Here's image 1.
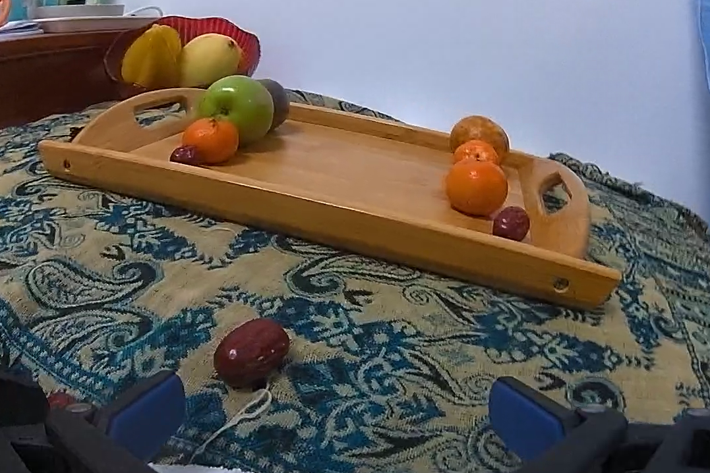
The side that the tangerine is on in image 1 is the right.
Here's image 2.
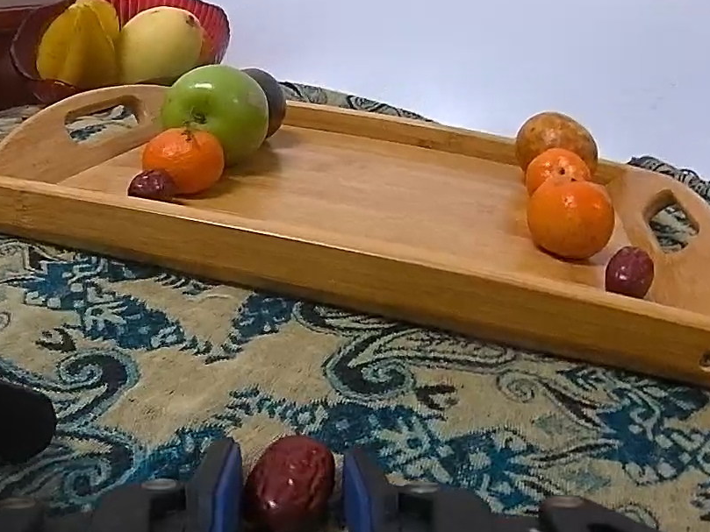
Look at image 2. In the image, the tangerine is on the left.
